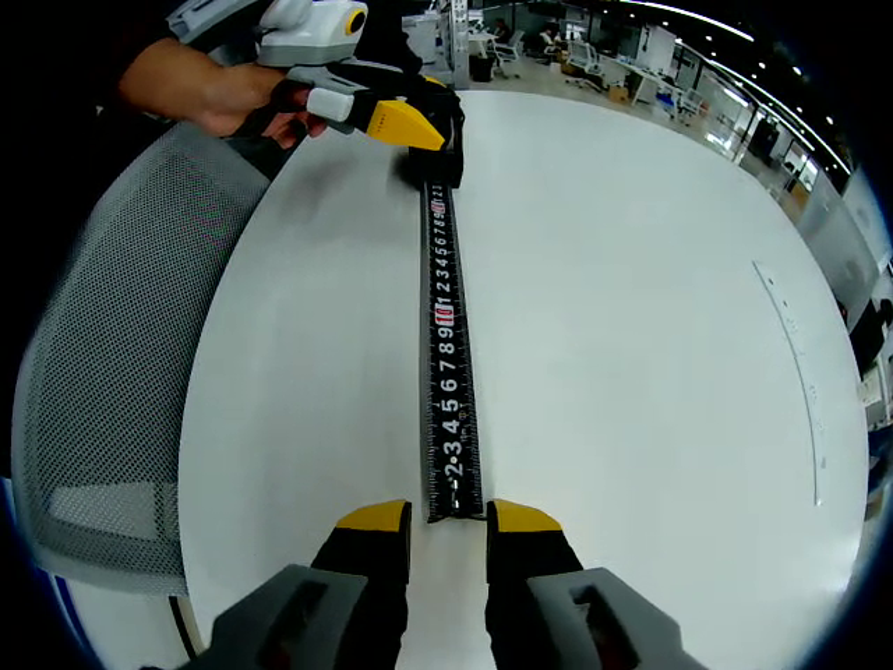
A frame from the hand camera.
Query: How wide is the black tape measure located at (448,383) where the fingers would close on it? A rough figure will do.
Result: 1 in.
